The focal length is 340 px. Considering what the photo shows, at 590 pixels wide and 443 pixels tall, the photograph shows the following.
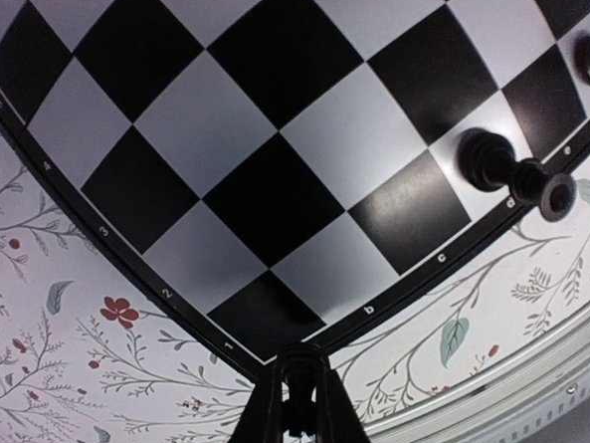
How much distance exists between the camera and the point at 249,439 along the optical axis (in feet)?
0.198

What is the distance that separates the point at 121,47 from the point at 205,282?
8.1 cm

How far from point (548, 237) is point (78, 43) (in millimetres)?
201

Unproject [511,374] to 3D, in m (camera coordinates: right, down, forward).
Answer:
(0.131, 0.094, 0.163)

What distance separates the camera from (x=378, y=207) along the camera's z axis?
102mm

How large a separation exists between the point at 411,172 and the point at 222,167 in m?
0.057

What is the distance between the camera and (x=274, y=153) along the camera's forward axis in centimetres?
9.6

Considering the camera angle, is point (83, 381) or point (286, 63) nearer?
point (286, 63)

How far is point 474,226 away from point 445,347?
0.252 feet

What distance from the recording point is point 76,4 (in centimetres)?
7.6

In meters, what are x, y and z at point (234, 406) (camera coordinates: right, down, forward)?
(-0.033, 0.101, 0.165)

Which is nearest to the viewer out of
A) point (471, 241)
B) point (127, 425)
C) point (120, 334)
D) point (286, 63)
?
point (286, 63)

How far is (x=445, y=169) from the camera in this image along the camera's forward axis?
0.320 feet

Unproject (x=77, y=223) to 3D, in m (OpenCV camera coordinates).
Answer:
(-0.078, 0.001, 0.105)

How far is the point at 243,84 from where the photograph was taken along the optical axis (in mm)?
88

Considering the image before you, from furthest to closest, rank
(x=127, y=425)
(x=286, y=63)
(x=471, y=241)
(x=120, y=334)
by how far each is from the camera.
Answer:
(x=127, y=425) → (x=120, y=334) → (x=471, y=241) → (x=286, y=63)

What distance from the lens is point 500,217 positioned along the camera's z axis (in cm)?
10.4

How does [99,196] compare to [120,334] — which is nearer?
[99,196]

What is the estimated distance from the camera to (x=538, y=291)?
0.139 m

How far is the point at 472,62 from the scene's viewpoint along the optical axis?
0.084 m

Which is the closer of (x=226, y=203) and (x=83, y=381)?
(x=226, y=203)

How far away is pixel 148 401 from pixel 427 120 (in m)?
0.197

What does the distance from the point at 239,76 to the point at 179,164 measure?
0.032 metres
